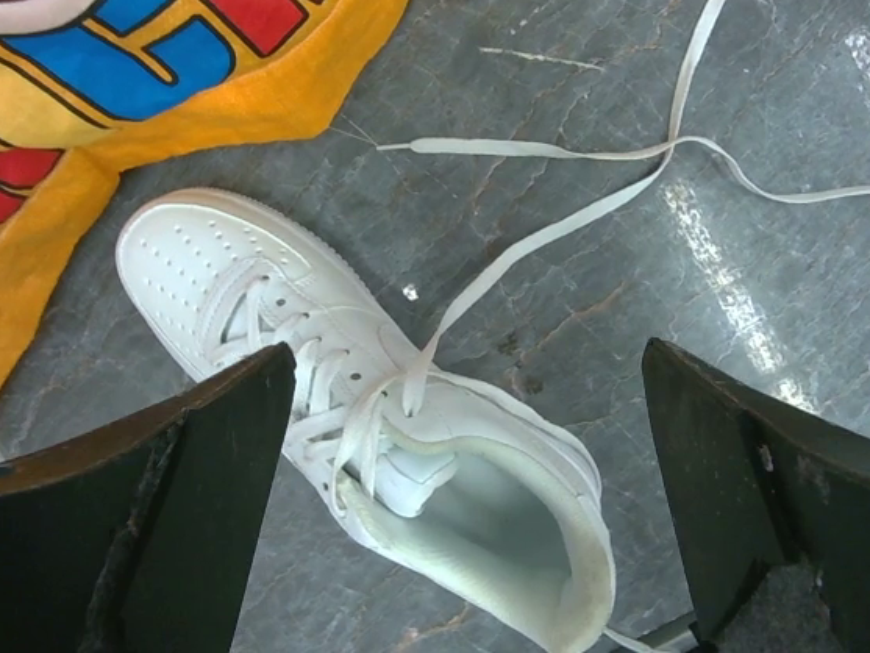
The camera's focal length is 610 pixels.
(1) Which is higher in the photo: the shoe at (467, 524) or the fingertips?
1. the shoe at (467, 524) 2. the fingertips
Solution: 2
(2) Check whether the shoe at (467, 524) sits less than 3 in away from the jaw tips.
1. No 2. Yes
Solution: 1
